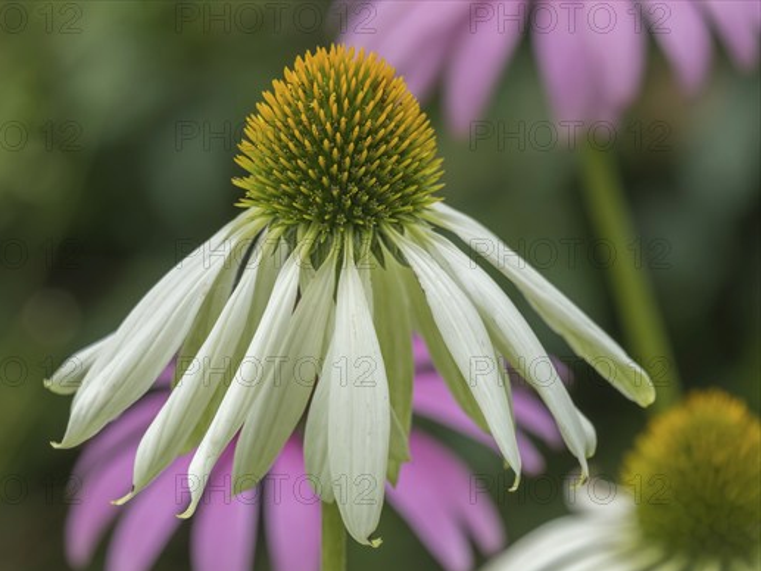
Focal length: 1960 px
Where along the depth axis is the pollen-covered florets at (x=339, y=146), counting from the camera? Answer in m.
approximately 0.305 m

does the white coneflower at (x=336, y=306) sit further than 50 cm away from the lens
no

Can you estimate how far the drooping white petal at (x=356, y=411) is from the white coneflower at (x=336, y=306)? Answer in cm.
approximately 2.2 cm

